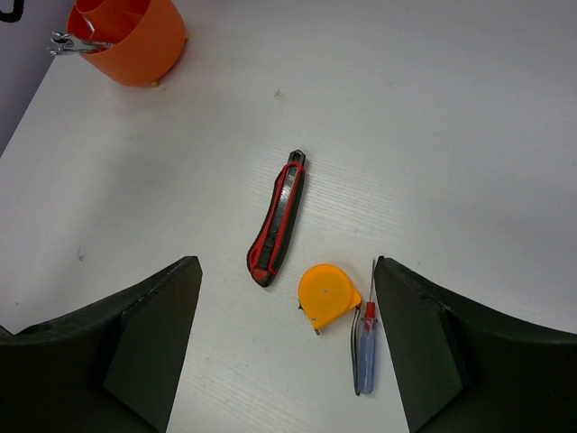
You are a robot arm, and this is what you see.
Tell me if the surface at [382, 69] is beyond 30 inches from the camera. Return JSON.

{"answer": false}

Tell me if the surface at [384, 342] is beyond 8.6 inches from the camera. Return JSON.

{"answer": true}

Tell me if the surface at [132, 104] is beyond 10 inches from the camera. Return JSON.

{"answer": true}

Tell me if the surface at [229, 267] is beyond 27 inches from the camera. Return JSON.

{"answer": false}

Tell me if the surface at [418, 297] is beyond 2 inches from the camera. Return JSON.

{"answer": true}

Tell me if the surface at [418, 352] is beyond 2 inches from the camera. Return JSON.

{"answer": true}

